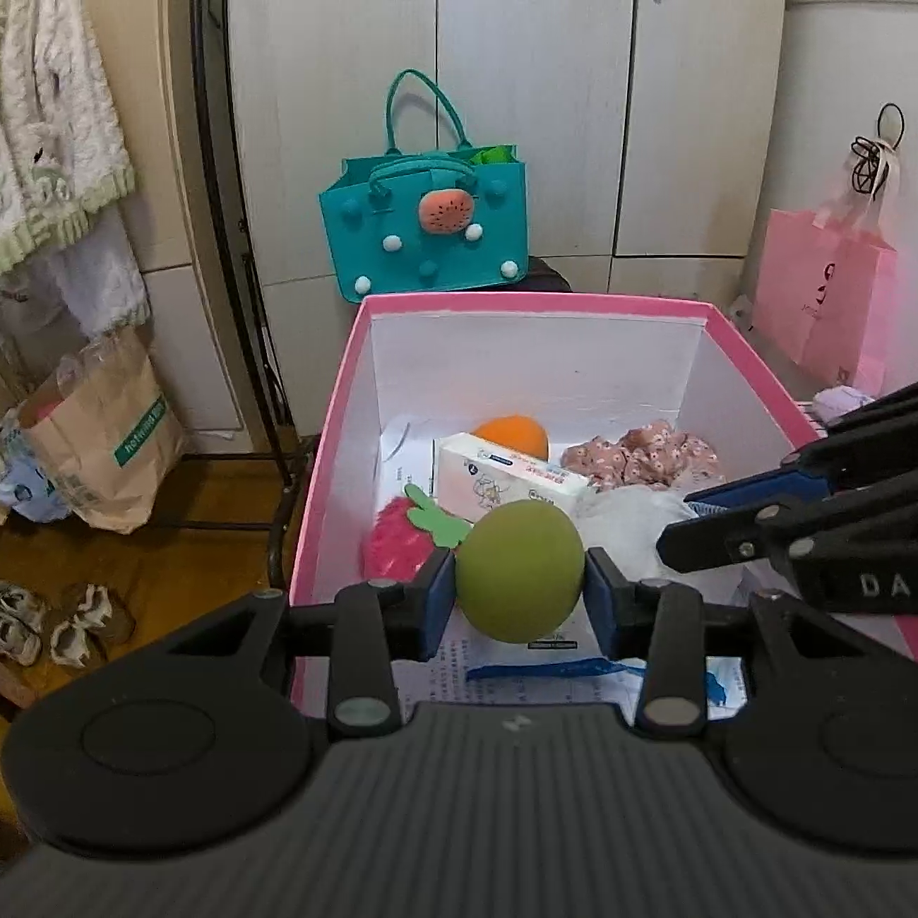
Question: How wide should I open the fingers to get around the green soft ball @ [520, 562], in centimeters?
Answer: 3.4

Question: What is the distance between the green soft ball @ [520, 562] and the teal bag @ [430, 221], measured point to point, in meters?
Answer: 0.659

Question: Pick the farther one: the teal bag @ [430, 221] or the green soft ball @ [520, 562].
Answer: teal bag

